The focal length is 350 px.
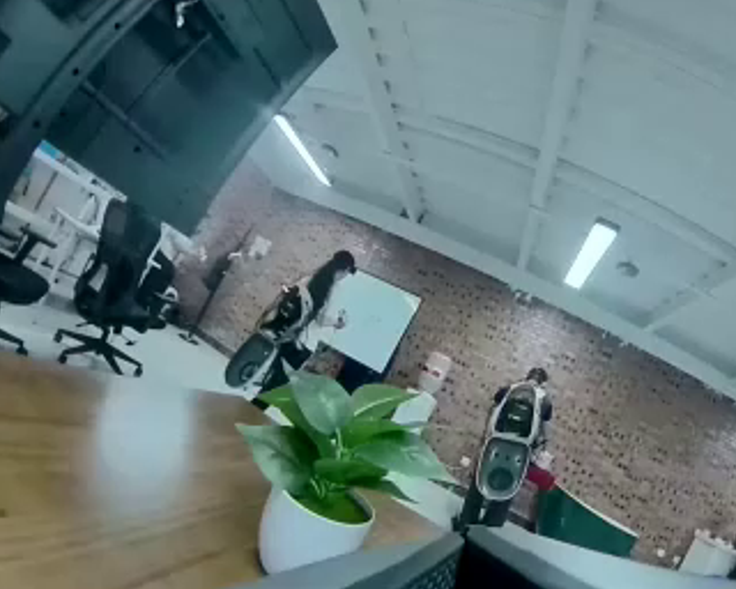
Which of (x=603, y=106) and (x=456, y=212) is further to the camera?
(x=456, y=212)

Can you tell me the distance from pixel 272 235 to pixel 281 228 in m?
0.151

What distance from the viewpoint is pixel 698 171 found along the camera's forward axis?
1.674 m

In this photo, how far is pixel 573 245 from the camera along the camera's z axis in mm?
3148

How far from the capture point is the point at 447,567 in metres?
0.078

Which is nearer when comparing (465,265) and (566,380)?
(566,380)

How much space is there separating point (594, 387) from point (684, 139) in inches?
108.80

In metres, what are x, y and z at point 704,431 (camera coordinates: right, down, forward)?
(3.990, 1.505, 2.674)

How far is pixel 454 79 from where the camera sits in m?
2.444

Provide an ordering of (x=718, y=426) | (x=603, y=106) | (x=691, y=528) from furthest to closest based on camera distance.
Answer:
(x=718, y=426), (x=691, y=528), (x=603, y=106)

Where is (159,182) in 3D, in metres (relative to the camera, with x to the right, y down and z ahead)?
(-0.440, -0.242, 0.721)

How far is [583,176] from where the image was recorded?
2.416 metres

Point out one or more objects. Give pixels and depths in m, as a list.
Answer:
- pot (313,532): 0.250 m

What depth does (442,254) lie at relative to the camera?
4253mm

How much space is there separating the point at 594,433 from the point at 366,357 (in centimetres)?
269.0

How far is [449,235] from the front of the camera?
4357 mm

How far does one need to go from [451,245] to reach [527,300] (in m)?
1.158

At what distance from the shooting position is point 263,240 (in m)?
4.789
